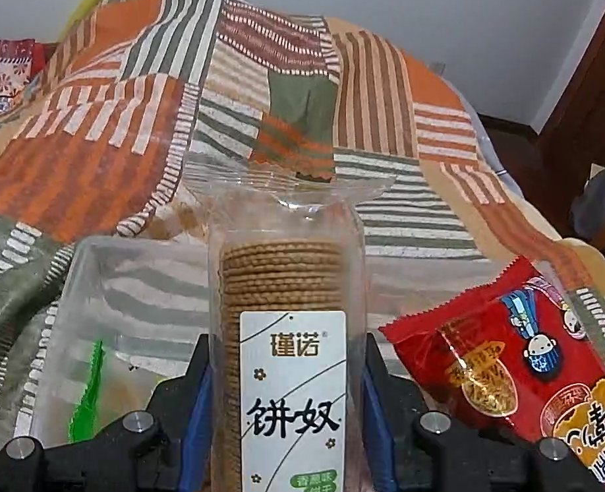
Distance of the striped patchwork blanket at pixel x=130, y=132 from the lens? 358 mm
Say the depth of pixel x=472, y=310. 129 mm
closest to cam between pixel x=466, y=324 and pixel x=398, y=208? pixel x=466, y=324
